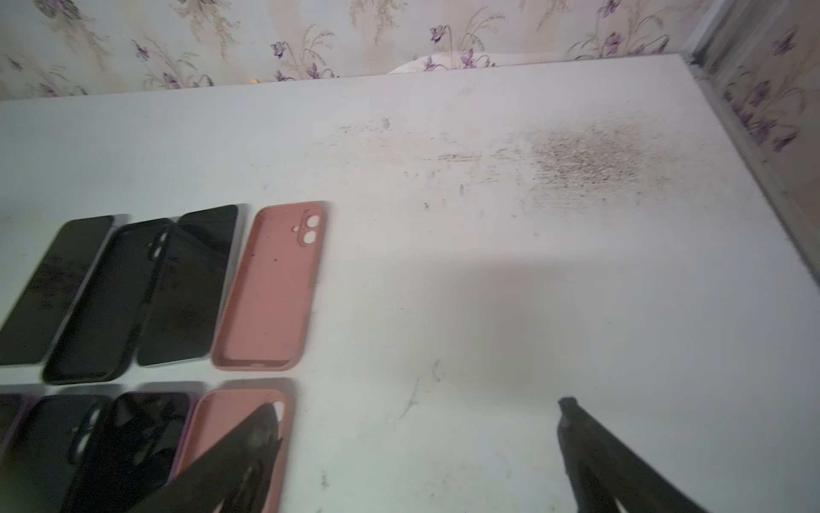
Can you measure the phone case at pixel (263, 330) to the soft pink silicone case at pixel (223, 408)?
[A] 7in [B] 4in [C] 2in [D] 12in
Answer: [C]
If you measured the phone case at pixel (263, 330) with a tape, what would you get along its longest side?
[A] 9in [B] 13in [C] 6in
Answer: [C]
